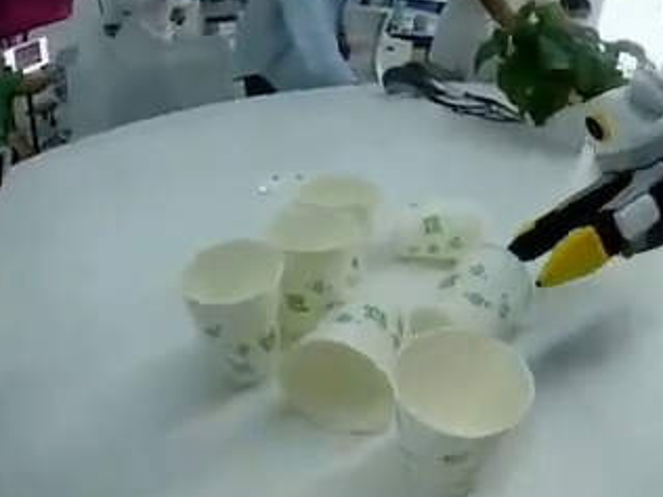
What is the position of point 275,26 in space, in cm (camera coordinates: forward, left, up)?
(136.6, 22.7, 75.2)

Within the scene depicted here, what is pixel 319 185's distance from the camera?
0.400 metres

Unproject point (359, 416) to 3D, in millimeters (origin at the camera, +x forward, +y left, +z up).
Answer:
(269, -16, -106)

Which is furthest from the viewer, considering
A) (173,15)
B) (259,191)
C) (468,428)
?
(173,15)

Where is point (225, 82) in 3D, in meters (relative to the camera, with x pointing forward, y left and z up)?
(1.081, 0.292, 0.433)

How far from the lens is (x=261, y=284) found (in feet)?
0.914

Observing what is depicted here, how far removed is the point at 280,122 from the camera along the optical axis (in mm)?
905

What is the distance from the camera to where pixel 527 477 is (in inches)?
9.18

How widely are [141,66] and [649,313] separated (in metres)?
1.138

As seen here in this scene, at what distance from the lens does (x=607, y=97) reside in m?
0.282

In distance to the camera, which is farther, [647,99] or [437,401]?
[647,99]

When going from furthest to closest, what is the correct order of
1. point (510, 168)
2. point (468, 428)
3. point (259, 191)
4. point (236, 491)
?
point (510, 168) > point (259, 191) > point (236, 491) > point (468, 428)

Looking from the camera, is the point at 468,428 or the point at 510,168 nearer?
the point at 468,428

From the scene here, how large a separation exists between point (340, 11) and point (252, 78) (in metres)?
0.392

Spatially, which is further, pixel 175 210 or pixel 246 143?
pixel 246 143

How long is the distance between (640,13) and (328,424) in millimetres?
5682

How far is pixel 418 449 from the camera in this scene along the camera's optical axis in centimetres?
20.1

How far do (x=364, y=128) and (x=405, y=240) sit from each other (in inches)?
19.55

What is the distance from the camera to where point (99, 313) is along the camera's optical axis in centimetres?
39.0

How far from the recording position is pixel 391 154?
736 mm

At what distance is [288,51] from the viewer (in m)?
1.406

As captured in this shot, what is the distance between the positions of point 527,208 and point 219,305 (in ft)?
1.530
